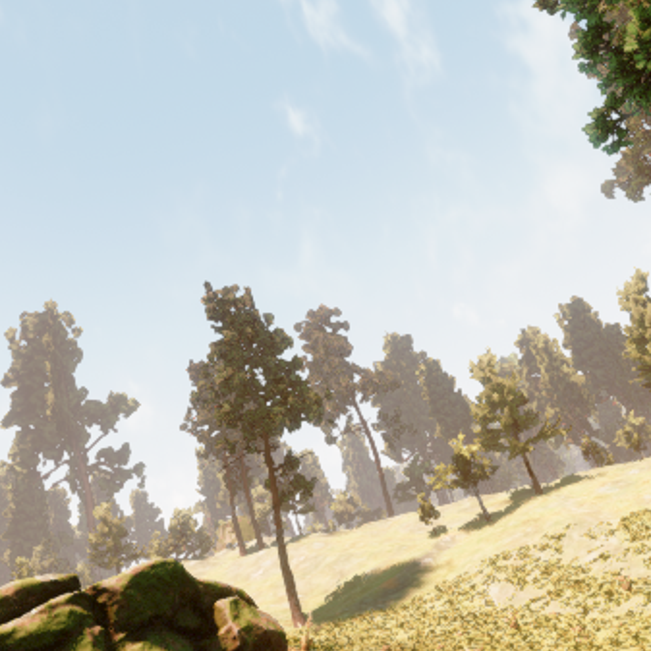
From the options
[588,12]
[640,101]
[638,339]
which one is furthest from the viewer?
[638,339]

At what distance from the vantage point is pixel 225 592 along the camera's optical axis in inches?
528

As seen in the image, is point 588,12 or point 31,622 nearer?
point 31,622

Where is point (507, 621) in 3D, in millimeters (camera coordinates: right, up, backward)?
(7937, -12918, -25158)

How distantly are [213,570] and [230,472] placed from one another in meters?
13.3

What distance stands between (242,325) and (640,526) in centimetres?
2839

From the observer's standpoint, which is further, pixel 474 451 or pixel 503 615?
pixel 474 451

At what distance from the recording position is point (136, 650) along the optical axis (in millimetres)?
11120

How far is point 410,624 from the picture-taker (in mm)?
30372

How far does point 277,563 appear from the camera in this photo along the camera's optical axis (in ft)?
184

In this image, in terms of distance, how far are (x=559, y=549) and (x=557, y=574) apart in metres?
3.30

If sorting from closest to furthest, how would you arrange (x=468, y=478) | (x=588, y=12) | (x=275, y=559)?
1. (x=588, y=12)
2. (x=468, y=478)
3. (x=275, y=559)

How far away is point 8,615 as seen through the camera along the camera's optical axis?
11.1 metres

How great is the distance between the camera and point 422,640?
88.6 ft

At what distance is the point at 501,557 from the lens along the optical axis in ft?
113

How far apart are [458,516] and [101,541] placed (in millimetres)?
41843

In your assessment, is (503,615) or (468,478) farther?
(468,478)

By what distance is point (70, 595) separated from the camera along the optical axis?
11.0 m

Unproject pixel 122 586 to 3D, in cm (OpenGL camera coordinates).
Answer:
(-378, -499, -1166)

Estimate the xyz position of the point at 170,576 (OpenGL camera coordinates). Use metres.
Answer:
(-3.02, -5.05, -12.17)

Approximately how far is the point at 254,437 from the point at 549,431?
26004mm

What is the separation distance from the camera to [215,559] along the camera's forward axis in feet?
233

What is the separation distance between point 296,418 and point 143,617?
28385mm
